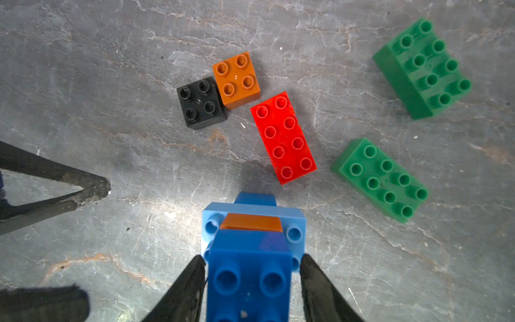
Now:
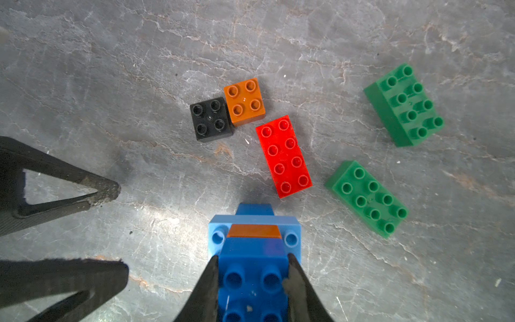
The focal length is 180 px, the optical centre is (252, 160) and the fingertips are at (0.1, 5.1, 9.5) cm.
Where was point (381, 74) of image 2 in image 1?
[392, 36]
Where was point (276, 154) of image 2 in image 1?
[275, 136]
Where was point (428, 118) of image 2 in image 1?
[452, 82]
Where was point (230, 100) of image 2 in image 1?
[219, 79]
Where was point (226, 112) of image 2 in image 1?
[216, 93]
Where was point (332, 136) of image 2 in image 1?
[338, 112]
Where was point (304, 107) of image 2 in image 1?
[304, 82]
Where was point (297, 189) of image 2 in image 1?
[299, 174]
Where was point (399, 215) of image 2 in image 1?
[418, 197]
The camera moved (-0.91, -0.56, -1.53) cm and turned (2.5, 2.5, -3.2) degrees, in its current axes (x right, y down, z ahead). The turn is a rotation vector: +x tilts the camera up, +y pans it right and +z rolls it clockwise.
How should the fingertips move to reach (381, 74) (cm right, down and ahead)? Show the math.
Match in image 1: (392, 36)
Lens distortion: small, but non-square pixels can throw off triangulation
Depth by eye: about 17.9 cm
Right of the camera: about 12.8 cm
Down from the camera: about -8.0 cm
Offset = (right, down, depth) - fingertips = (12.8, -8.0, 17.9) - (0.1, 5.1, 9.5) = (12.7, -13.1, 8.4) cm
Between the fingers? no
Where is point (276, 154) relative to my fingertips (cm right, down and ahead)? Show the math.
Match in image 1: (275, 136)
Lens distortion: small
Corrected for the turn = (275, 136) rotated by (-2.5, -2.5, 3.2) degrees = (268, 145)
Parallax in y = 145 - 154 = -9 px, too small to triangulate
Depth by eye: about 16.1 cm
Right of the camera = (x - centre x) * depth / focal length = (276 - 252) * 16.1 / 180 = 2.1 cm
Down from the camera = (y - centre y) * depth / focal length = (154 - 160) * 16.1 / 180 = -0.5 cm
Offset = (right, down, depth) - fingertips = (2.1, -0.5, 16.1) - (0.1, 5.1, 9.5) = (2.0, -5.6, 6.6) cm
Between the fingers? no
